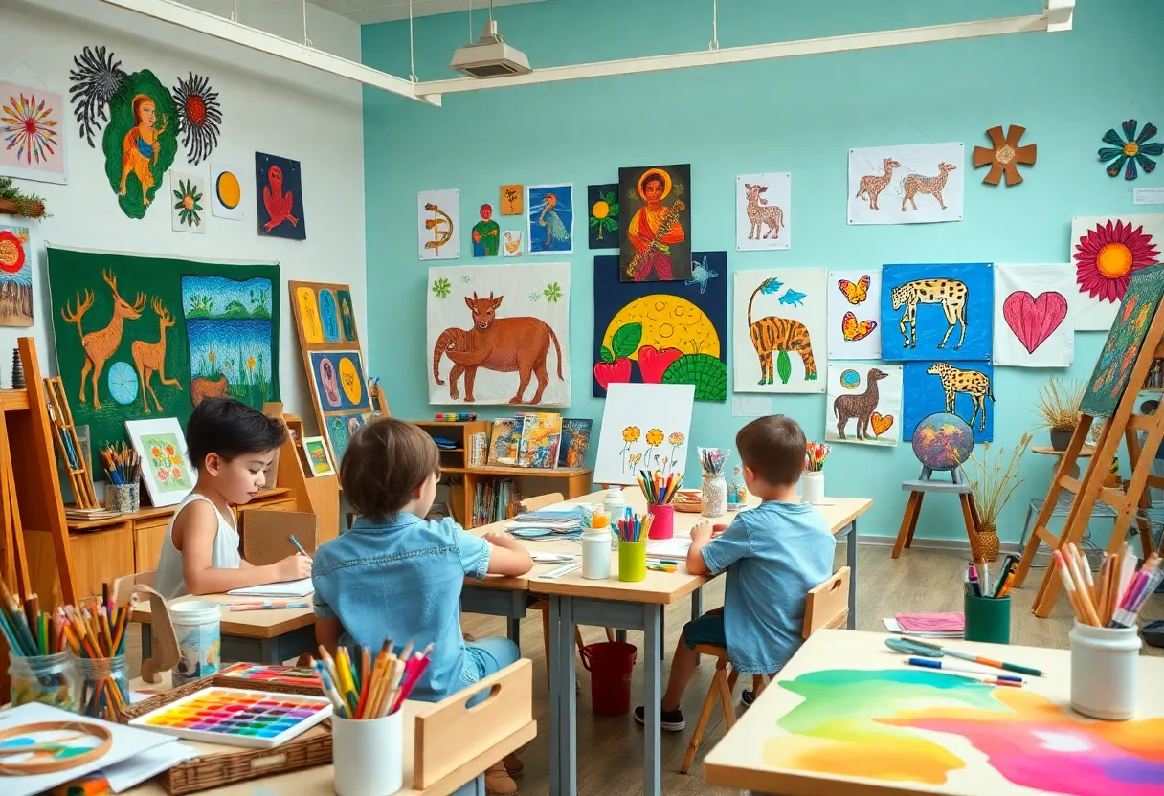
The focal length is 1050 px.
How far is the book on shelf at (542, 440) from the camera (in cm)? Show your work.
Edges: (540, 412), (540, 468)
Actual size ≈ 37.0 cm
Size in the image = 468 - 412 = 56 px
Depth = focal length * actual size / size in the image = 1050 * 37.0 / 56 = 693.8 cm
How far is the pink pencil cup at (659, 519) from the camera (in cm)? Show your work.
Edges: (661, 504), (661, 540)
Actual size ≈ 11.1 cm
Size in the image = 540 - 504 = 36 px
Depth = focal length * actual size / size in the image = 1050 * 11.1 / 36 = 323.8 cm
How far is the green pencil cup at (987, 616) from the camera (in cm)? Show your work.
Edges: (987, 595), (987, 642)
Actual size ≈ 8.7 cm
Size in the image = 642 - 595 = 47 px
Depth = focal length * actual size / size in the image = 1050 * 8.7 / 47 = 194.4 cm
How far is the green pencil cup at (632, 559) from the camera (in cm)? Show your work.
Edges: (632, 541), (632, 582)
Actual size ≈ 10.2 cm
Size in the image = 582 - 541 = 41 px
Depth = focal length * actual size / size in the image = 1050 * 10.2 / 41 = 261.2 cm
